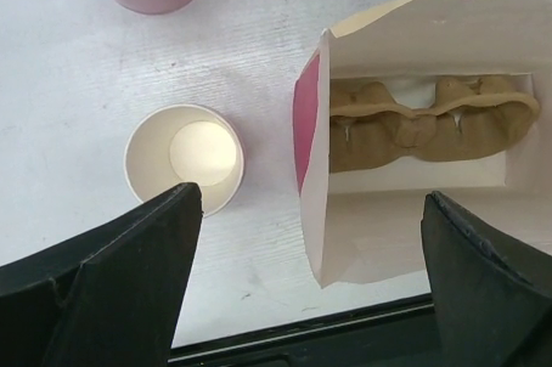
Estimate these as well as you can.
If I tell a helper to swap the lidless paper cup with the brown pulp cup carrier, in which direction would they carry the lidless paper cup across the image, right or left?

right

From the camera's view, a person staring at the brown pulp cup carrier hears 'look at the lidless paper cup'. Which way do they turn, right or left?

left

